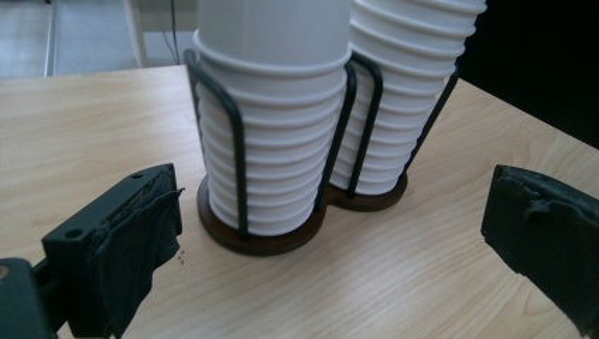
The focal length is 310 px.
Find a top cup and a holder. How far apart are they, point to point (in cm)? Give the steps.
Top cup: at (273, 33), depth ≈ 13.4 cm
Holder: at (250, 243), depth ≈ 22.0 cm
Difference in the image plane ≈ 11.5 cm
Depth difference = 22.0 - 13.4 = 8.6 cm
Straight-line distance = √(difference in the image plane² + depth difference²) = √(11.5² + 8.6²) = 14.4 cm
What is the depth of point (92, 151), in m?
0.29
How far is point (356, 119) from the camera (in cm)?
23.1
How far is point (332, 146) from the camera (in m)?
0.21
